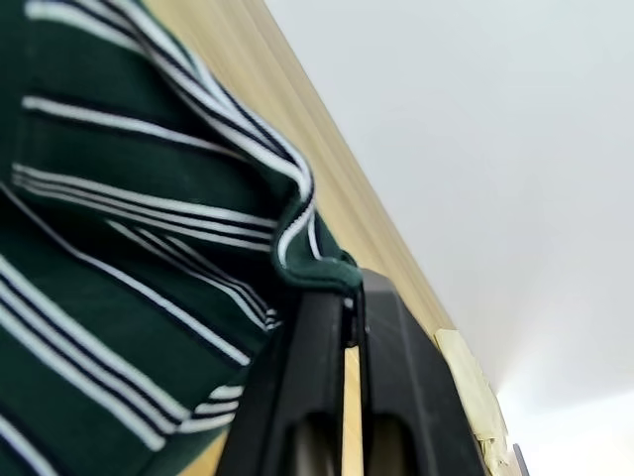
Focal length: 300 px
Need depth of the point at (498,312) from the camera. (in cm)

around 58 cm

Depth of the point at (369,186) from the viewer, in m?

around 0.55 m

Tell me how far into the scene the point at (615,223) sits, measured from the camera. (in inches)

around 19 in

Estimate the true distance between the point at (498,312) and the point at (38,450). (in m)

around 0.66 m

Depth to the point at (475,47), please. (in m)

around 0.42 m

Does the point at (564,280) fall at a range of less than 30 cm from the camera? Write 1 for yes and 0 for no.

0

